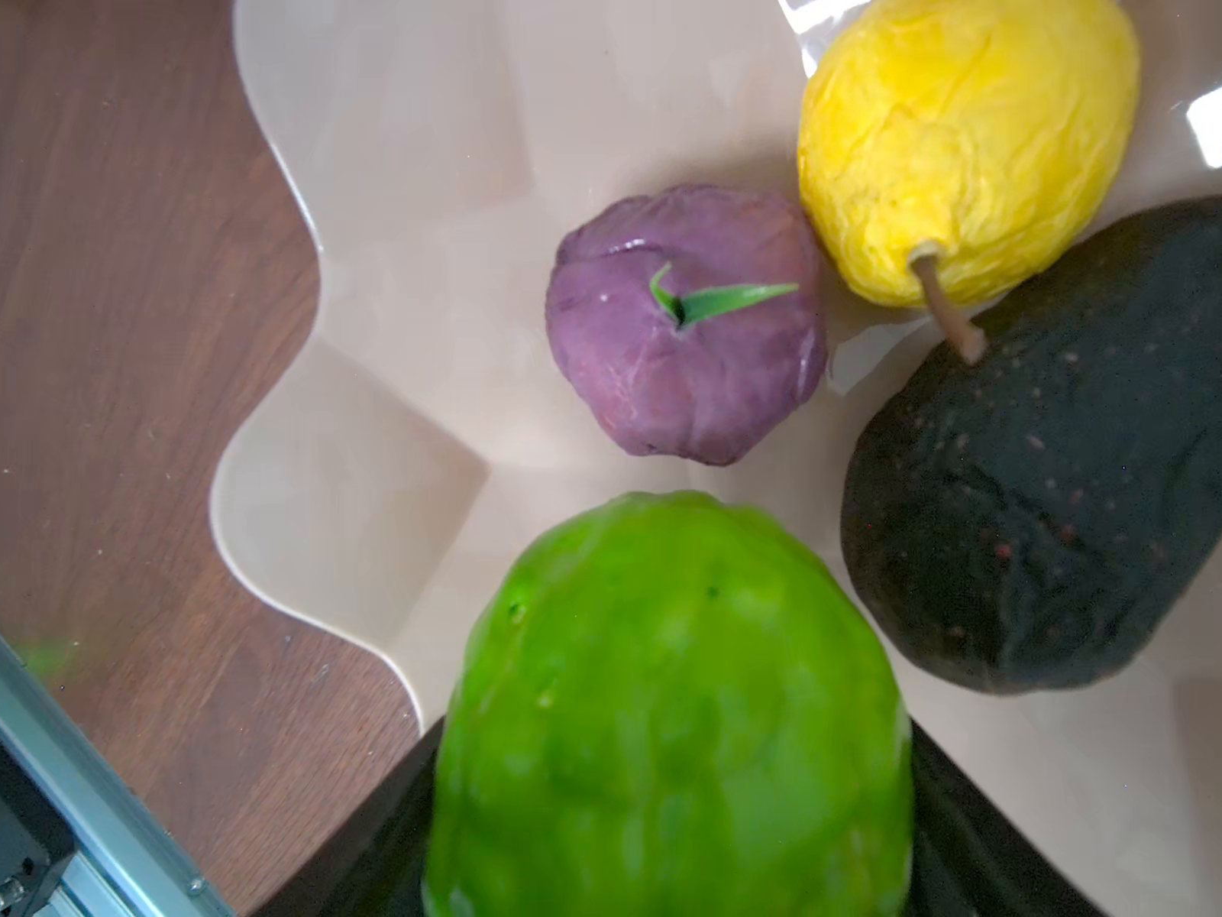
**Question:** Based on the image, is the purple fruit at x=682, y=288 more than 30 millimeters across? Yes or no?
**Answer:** Yes.

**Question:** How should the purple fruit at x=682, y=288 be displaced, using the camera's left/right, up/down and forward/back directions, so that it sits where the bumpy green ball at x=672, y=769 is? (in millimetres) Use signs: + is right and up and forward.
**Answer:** -2, -61, -31

